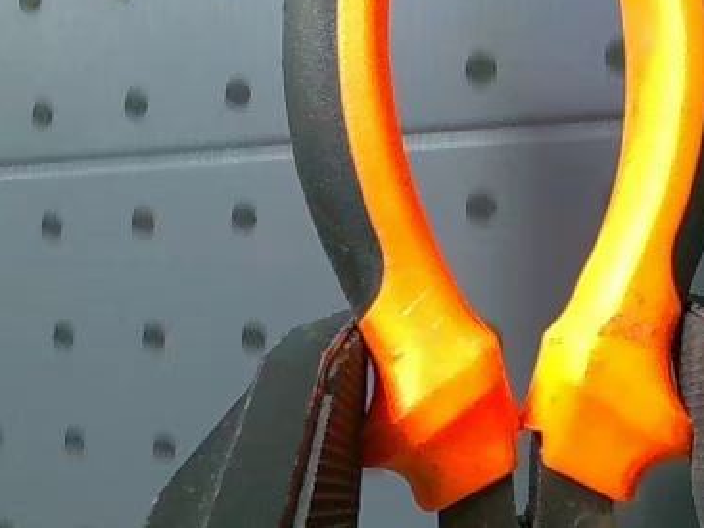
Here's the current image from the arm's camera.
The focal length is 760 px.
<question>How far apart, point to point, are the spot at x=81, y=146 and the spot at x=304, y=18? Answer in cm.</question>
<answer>Looks like 13.7cm.</answer>
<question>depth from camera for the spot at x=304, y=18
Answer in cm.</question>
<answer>It's roughly 8.7cm from the lens.</answer>
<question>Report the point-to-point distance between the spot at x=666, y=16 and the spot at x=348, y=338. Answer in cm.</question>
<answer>Somewhere around 5.2cm.</answer>
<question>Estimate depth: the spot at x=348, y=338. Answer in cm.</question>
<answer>About 8.7cm from the camera.</answer>
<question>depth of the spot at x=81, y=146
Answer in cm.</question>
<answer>Somewhere near 20.8cm.</answer>
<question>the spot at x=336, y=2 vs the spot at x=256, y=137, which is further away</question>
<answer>It would be the spot at x=256, y=137.</answer>
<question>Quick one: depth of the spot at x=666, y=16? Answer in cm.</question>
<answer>8.4cm or so.</answer>
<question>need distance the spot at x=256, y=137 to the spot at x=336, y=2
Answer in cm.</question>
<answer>Just about 10.3cm.</answer>
